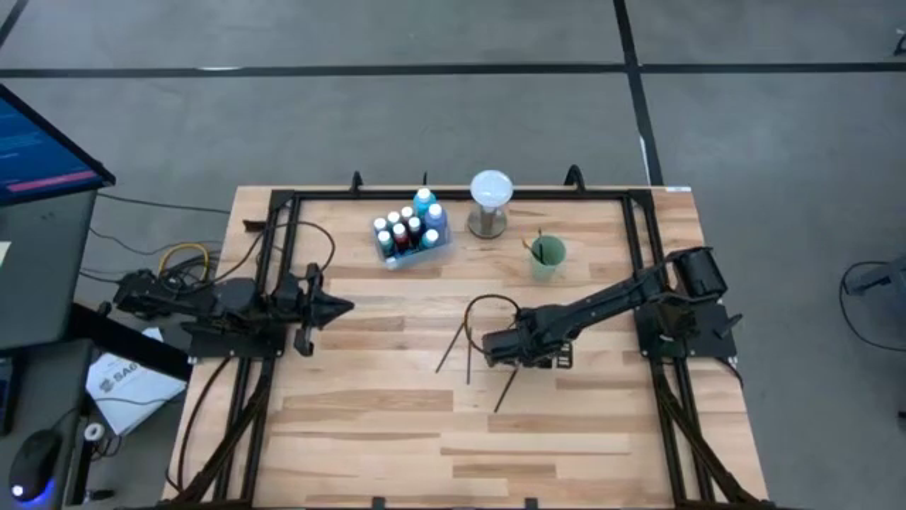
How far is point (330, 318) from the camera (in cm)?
86.8
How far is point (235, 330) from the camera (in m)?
0.91
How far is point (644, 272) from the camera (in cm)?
68.1
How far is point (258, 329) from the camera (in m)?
0.92
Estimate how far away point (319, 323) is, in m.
0.85
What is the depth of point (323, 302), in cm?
86.7
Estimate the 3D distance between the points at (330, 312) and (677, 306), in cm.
59.8
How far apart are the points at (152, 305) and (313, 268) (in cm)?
36.6
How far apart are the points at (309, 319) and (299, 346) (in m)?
0.06
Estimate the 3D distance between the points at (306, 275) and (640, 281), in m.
0.60
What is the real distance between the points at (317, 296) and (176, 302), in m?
0.28
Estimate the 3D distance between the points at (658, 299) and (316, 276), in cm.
62.6
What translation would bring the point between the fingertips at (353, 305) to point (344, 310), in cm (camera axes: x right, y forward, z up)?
-1.6, -0.2, -1.1
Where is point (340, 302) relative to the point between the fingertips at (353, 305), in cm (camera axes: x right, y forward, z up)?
-2.3, -0.6, 0.6
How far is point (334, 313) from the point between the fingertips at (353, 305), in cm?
3.8
